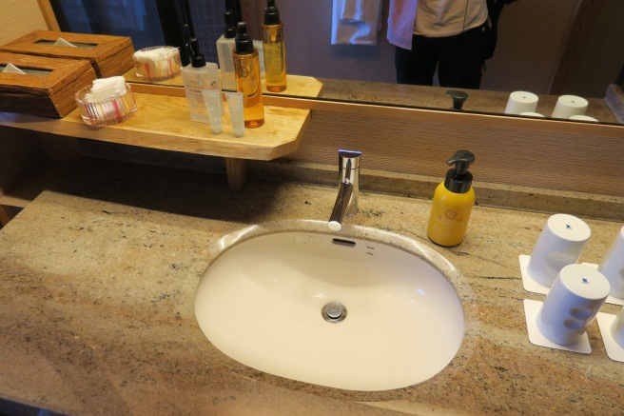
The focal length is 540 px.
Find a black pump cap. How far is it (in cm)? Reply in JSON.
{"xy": [459, 172], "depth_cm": 80.8}
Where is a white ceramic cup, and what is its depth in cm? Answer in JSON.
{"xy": [572, 304], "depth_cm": 69.8}
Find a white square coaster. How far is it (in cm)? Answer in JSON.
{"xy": [545, 341], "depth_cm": 75.0}
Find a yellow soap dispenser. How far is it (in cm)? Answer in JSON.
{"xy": [453, 202], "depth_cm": 82.7}
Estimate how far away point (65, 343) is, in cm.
75.9
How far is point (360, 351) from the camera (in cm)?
84.6
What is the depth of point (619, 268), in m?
0.774
